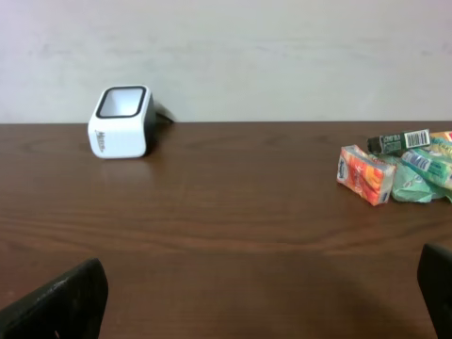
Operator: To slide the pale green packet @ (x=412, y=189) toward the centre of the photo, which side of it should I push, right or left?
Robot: Right
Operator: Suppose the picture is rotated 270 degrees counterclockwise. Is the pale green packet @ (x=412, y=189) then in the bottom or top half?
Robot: Bottom
